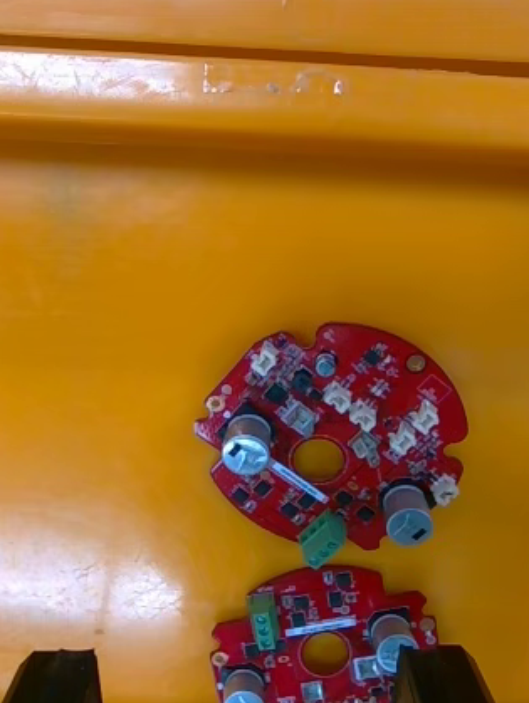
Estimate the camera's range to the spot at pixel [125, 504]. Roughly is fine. 25 centimetres
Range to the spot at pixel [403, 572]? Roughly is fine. 26 centimetres
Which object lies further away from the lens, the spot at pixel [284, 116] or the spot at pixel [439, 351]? The spot at pixel [439, 351]
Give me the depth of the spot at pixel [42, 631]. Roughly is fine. 26 centimetres
